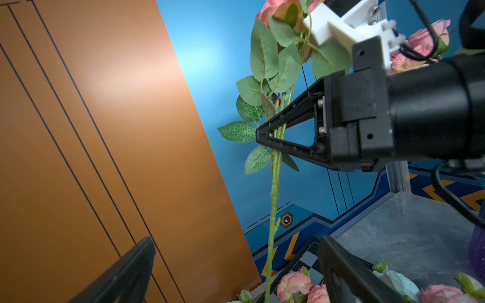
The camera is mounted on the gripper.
end effector tip to the stem near (276, 156) distance = 9.5 centimeters
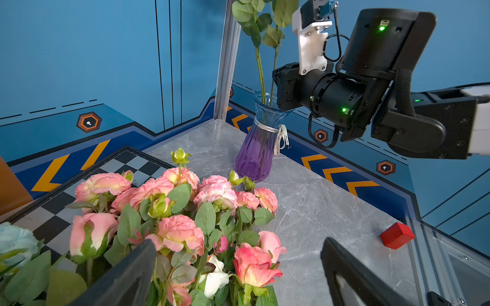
end effector tip to the pale pink bloom near (268, 200) distance = 30.7 centimeters
